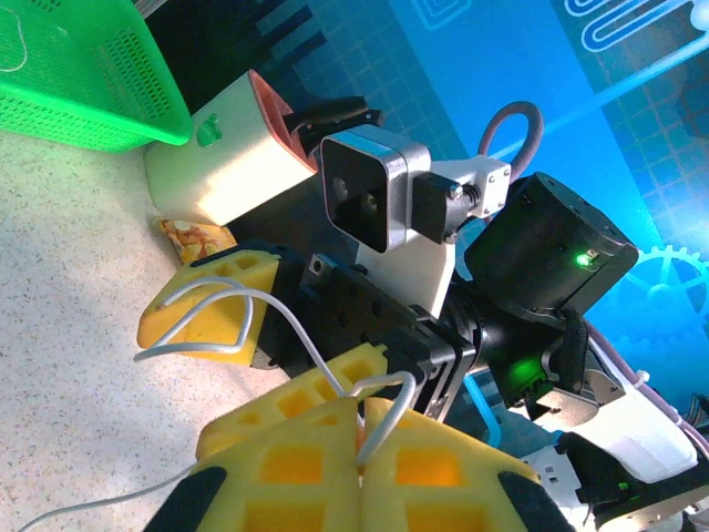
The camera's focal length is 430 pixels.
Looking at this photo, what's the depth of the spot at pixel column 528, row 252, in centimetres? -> 20.6 centimetres.
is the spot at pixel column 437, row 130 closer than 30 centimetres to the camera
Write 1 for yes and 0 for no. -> 0
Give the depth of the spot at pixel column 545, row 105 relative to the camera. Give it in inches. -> 24.7 inches.
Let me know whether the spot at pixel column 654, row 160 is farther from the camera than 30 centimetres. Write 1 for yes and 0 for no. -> 1
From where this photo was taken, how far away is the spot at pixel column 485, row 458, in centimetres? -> 6.7 centimetres.
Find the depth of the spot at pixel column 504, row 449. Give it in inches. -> 30.0 inches.
